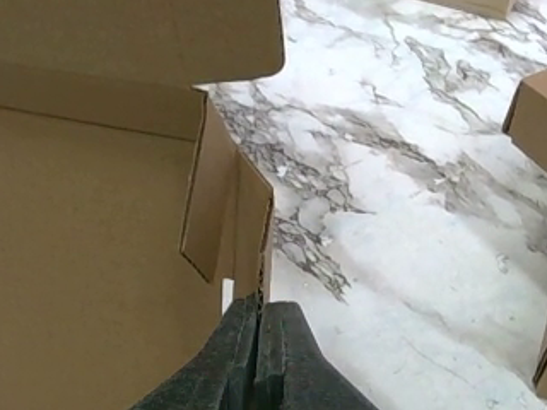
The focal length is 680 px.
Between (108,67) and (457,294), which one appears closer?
(108,67)

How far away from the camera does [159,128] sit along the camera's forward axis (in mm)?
190

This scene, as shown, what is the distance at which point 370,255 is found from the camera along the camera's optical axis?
1.094 feet

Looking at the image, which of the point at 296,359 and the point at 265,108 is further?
the point at 265,108

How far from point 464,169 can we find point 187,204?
0.230 meters

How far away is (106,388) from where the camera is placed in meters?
0.245

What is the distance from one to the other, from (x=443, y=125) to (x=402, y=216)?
0.078 meters

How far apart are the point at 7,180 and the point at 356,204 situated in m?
0.188

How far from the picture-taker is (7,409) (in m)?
0.260

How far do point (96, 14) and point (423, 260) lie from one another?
0.727 feet

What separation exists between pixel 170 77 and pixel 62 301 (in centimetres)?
11.3

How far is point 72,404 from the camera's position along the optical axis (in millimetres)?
252

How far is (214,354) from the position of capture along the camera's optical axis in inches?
4.20

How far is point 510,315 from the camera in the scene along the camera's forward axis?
12.07 inches

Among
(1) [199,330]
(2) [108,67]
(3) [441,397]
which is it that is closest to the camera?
(2) [108,67]

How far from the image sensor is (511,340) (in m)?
0.297

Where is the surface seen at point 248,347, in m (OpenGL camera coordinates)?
(-0.004, -0.024, -0.112)

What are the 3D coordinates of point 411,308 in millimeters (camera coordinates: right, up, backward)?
(64, -48, -311)

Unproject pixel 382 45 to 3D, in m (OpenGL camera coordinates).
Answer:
(0.073, 0.107, -0.455)

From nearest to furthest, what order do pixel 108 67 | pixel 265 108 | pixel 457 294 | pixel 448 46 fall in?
pixel 108 67 → pixel 457 294 → pixel 265 108 → pixel 448 46

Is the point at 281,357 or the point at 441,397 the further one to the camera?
the point at 441,397

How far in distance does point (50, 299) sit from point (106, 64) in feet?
0.360

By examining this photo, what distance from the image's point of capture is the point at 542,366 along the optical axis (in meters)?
0.271
